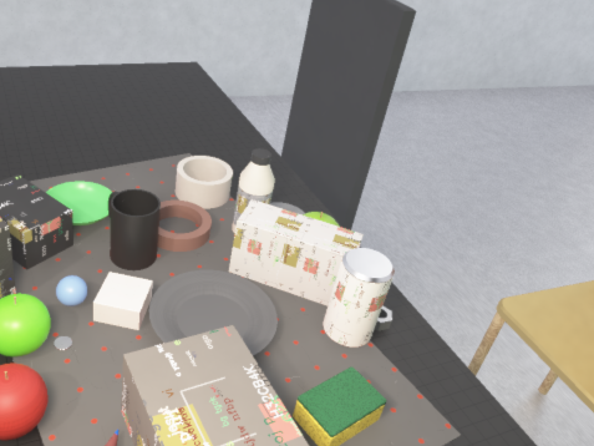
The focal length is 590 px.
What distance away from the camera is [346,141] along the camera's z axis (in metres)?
2.08

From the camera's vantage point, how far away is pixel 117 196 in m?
0.82

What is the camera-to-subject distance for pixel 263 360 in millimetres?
752

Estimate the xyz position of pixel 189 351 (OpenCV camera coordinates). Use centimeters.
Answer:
(-11.2, 13.5, 61.7)

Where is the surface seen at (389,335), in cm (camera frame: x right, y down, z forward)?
(12.5, 15.4, 83.8)

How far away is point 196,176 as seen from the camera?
1.05 metres

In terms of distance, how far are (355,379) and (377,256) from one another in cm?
15.7

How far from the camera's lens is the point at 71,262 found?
82.4cm

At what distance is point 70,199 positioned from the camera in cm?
93.3

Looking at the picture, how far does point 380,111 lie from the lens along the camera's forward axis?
1.93 metres

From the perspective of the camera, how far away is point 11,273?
2.339 feet

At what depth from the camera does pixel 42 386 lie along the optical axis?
59.3 centimetres

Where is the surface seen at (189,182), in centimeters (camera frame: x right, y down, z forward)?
(-17.8, -6.7, 96.9)
